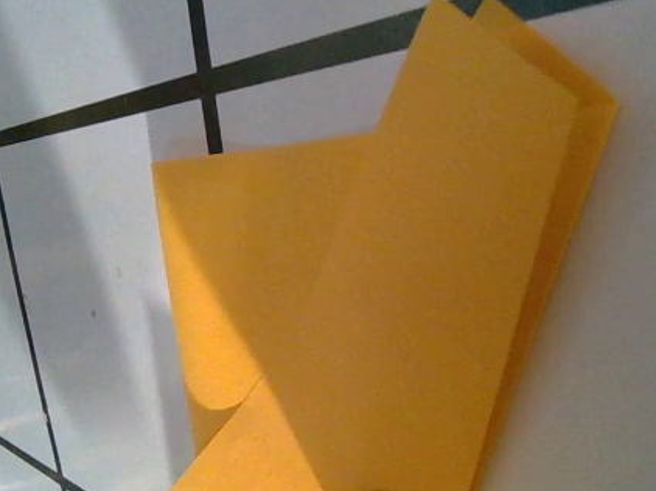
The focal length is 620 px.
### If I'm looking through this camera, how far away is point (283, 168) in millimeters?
Around 88 mm

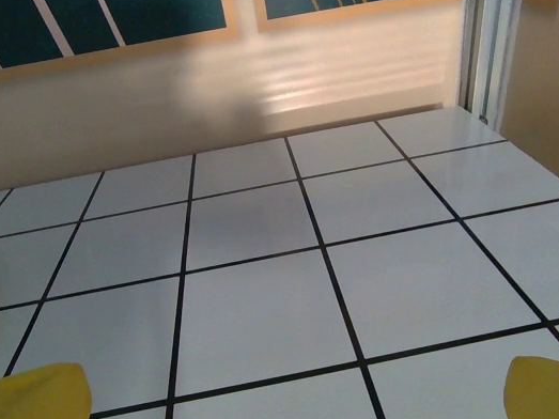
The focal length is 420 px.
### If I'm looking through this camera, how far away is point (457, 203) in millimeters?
Around 317 mm

